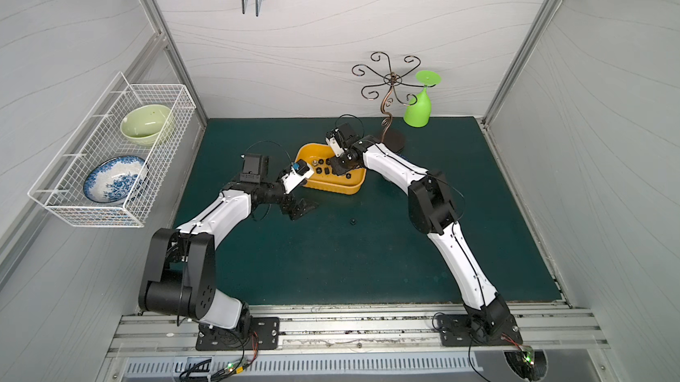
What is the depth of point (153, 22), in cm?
90.8
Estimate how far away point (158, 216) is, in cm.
94.4
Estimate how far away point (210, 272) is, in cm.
46.5
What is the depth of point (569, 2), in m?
0.857
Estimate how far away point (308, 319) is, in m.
0.784
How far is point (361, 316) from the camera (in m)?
0.785
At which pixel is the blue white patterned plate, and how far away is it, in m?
(118, 179), 0.655 m
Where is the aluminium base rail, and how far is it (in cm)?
(307, 330), 76.4 cm
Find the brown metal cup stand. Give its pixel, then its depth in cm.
(393, 81), 90.3 cm
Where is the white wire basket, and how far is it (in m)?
(110, 171), 0.649 m
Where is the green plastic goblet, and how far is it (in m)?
(418, 114), 0.956 m
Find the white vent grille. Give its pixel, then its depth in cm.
(413, 362), 71.4 cm
